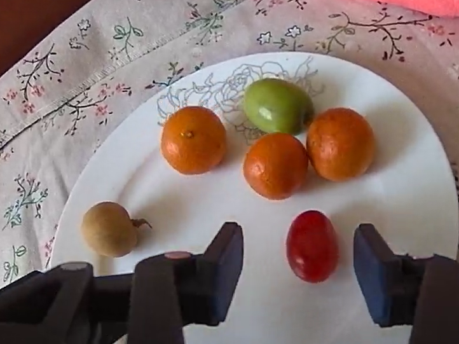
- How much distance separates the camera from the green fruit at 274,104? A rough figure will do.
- 0.22 m
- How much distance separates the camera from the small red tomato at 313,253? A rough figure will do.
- 0.18 m
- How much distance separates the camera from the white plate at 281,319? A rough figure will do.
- 0.18 m
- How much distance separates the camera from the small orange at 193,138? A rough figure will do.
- 0.23 m
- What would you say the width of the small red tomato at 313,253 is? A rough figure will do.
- 0.02 m
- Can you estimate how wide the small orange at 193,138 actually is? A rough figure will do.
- 0.03 m
